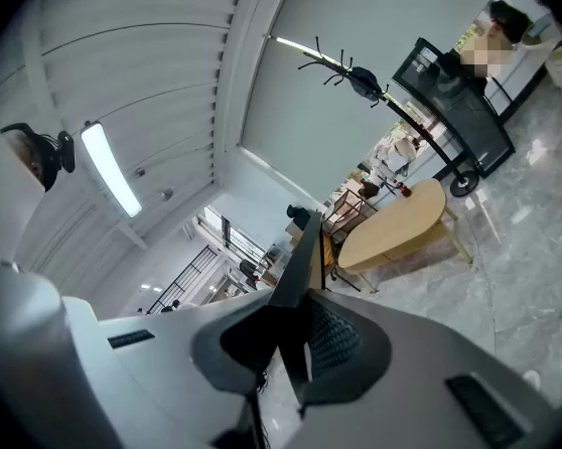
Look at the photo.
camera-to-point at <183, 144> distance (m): 1.90
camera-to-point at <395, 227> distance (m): 0.82
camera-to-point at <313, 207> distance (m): 2.35
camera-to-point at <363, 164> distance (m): 1.69
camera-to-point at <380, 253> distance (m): 0.83
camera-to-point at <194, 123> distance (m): 1.79
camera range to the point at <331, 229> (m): 2.20
